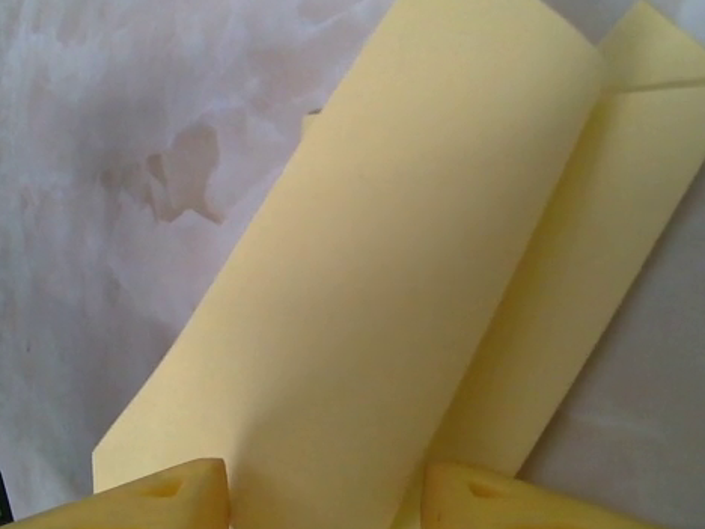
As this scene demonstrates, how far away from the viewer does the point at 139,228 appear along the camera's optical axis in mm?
183

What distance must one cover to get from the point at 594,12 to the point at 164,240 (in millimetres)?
128

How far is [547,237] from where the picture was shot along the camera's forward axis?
0.085 metres

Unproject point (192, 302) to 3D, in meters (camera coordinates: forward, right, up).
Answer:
(0.160, -0.044, -0.010)

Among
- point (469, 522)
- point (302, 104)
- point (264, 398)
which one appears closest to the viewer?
point (469, 522)

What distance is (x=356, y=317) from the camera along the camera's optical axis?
8.9cm

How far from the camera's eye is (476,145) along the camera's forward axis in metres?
0.081

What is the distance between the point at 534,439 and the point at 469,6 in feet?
0.205

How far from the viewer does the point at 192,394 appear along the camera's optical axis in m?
0.099

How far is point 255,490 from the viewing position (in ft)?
0.305

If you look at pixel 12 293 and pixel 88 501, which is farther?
pixel 12 293

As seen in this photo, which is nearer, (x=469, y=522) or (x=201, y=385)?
(x=469, y=522)

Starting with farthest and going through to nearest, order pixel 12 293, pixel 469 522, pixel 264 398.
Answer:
pixel 12 293
pixel 264 398
pixel 469 522

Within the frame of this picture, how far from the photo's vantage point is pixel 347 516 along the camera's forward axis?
0.303 ft

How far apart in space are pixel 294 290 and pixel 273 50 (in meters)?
0.068

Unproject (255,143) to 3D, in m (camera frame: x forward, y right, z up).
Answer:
(0.140, -0.023, 0.029)

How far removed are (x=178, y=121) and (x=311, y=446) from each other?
11.0 cm

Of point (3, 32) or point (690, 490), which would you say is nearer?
point (690, 490)

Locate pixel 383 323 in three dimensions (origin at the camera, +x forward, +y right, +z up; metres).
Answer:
(0.088, 0.004, -0.009)

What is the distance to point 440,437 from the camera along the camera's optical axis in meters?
0.091

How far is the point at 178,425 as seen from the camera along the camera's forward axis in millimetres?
99

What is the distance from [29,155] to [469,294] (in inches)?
9.83
